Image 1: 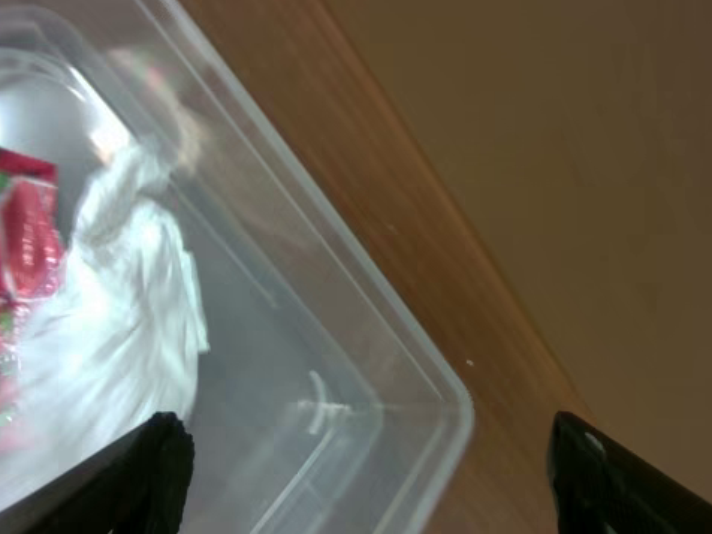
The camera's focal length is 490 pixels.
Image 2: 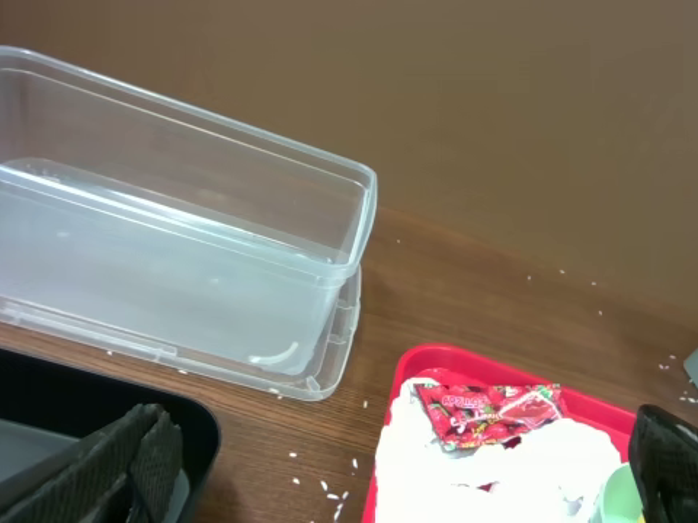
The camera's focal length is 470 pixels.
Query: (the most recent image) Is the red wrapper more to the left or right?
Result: right
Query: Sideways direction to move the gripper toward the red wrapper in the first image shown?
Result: left
